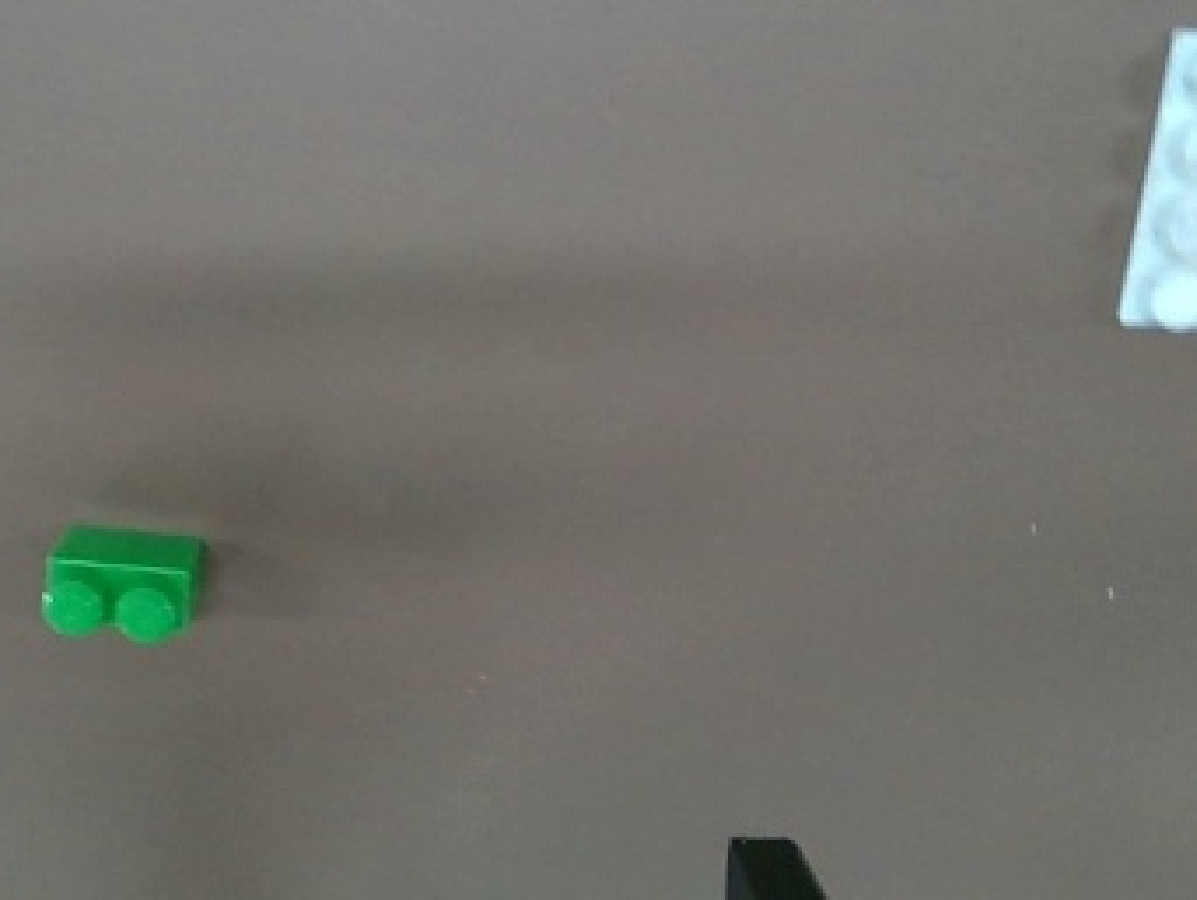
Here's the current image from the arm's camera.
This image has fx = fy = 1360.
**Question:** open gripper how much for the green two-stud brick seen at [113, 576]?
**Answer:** 67 mm.

